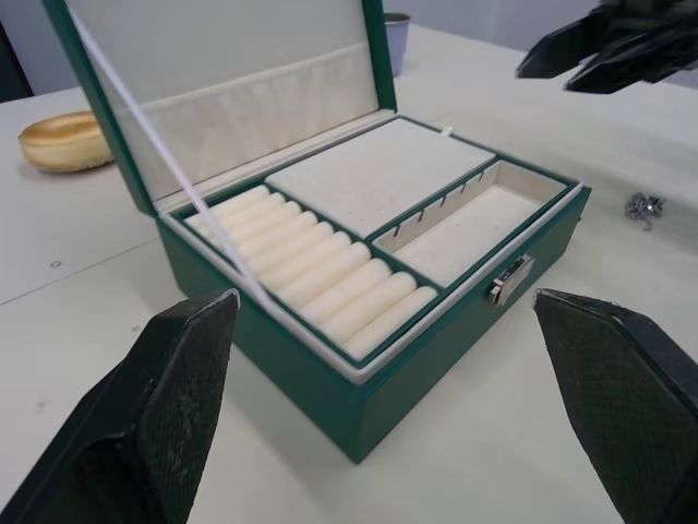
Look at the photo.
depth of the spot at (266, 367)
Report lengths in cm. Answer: It's roughly 23 centimeters from the lens.
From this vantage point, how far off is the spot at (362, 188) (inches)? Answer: The camera is 12 inches from the spot at (362, 188).
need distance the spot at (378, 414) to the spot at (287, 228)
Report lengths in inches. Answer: approx 5 inches
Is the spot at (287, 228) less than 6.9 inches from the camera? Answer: nope
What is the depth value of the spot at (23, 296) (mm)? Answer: Its depth is about 289 millimeters.
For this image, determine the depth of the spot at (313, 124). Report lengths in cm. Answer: About 36 centimeters.
